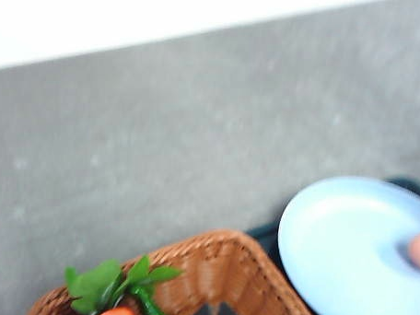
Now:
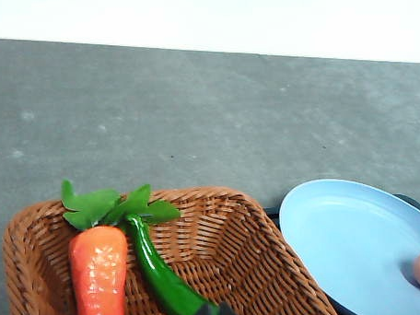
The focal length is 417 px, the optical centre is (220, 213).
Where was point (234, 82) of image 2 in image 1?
[219, 69]
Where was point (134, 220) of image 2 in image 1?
[139, 292]
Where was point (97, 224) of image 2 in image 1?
[104, 307]
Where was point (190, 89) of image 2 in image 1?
[175, 90]
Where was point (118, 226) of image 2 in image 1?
[124, 301]
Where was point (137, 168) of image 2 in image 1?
[135, 202]
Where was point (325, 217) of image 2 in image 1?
[326, 222]
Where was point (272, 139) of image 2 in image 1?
[265, 134]
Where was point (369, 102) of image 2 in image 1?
[364, 61]
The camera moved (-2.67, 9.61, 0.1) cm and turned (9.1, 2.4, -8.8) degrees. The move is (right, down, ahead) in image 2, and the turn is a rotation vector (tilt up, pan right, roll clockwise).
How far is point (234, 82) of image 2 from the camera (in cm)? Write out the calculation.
Match in image 1: (219, 69)
Lens distortion: small
Without the rotation = (219, 69) rotated by (-9.1, -2.4, 8.8) degrees = (218, 140)
Parallax in y = 140 - 82 = 58 px
Pixels from centre = 140 - 213 = -73 px
Depth = (focal length · move down - pixels from centre · move ahead) / parallax = (417 · 9.61 - (-73) · 0.1) / 58 = (4007.37 - (-7.3)) / 58 = 4014.67 / 58 = 69.2 cm
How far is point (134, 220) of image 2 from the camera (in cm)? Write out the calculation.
Match in image 1: (139, 292)
Lens distortion: small
Without the rotation = (139, 292) rotated by (-9.1, -2.4, 8.8) degrees = (100, 349)
Parallax in y = 349 - 220 = 129 px
Pixels from centre = 349 - 213 = 136 px
Depth = (focal length · move down - pixels from centre · move ahead) / parallax = (417 · 9.61 - 136 · 0.1) / 129 = (4007.37 - 13.6) / 129 = 3993.77 / 129 = 31.0 cm
